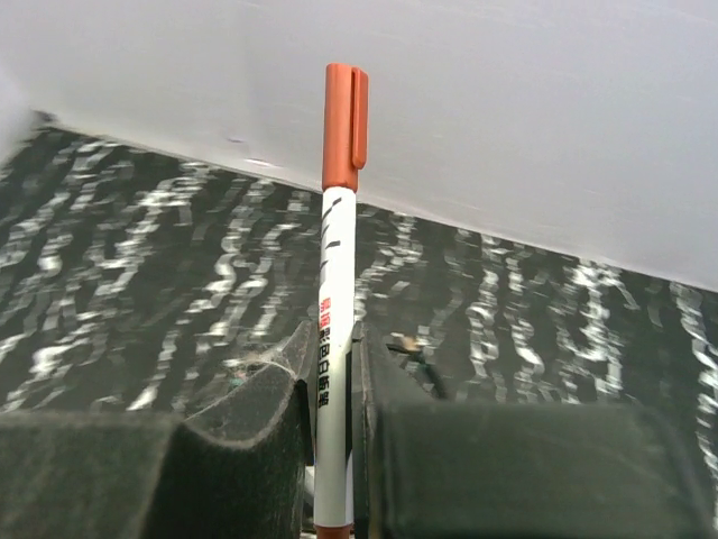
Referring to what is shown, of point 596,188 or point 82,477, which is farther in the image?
point 596,188

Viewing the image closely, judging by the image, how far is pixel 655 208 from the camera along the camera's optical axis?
1.940ft

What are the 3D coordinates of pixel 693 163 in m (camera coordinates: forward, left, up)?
(0.537, -0.375, 0.118)

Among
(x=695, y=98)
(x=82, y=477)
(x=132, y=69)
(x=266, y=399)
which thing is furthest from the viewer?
(x=132, y=69)

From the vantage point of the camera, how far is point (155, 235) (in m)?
0.652

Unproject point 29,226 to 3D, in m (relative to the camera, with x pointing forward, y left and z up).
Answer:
(0.649, 0.440, 0.057)

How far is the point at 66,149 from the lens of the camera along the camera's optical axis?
74.1cm

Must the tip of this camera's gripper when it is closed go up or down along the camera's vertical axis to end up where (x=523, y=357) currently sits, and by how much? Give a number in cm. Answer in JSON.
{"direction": "down", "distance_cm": 8.5}

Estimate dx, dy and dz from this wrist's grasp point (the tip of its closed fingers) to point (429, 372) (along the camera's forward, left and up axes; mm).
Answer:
(354, -79, -87)

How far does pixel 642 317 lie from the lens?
0.615m

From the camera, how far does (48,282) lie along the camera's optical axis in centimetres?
59.8

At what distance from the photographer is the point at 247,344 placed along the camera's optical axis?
563mm

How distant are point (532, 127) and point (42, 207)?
25.66 inches

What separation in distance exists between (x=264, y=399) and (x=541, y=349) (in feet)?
1.814

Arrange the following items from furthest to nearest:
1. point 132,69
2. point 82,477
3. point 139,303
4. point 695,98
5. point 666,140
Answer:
1. point 132,69
2. point 139,303
3. point 666,140
4. point 695,98
5. point 82,477

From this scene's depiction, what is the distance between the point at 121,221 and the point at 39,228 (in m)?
0.105

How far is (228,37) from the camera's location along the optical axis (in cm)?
59.6

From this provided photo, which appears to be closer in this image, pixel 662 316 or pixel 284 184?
pixel 662 316

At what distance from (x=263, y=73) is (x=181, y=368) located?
37.5 centimetres

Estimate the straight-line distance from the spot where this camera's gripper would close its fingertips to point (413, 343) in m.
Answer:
0.394

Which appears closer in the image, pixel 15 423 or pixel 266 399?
pixel 15 423

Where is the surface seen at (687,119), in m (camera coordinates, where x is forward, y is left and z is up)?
(0.505, -0.345, 0.157)

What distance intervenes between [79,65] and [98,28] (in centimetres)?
8.5

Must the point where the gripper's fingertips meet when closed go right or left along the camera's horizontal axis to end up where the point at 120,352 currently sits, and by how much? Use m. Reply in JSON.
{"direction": "left", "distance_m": 0.263}

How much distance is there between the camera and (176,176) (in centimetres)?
72.0

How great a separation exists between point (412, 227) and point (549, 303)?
20.8cm

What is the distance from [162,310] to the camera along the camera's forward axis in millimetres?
584
